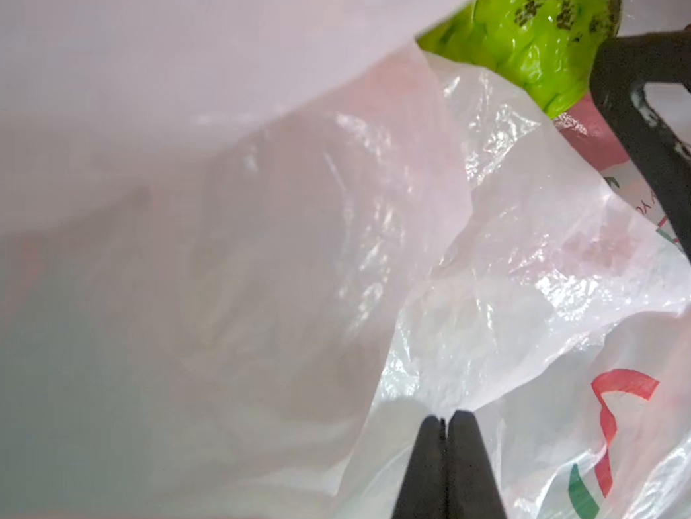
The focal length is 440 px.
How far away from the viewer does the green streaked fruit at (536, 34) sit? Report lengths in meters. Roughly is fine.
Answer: 0.12
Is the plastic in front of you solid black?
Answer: No, it is translucent white with some coloured print.
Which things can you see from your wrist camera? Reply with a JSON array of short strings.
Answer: ["translucent white plastic bag with red and green print", "shiny green object with dark spots", "black gripper parts"]
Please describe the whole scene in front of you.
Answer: Crinkled, translucent white plastic with some red and green printing fills most of the view. A shiny, bumpy green object with dark spots shows at the top right. Black parts of my gripper reach in at the bottom and from the right side.
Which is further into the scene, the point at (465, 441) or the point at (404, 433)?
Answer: point at (404, 433)
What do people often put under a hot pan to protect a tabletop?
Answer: A trivet
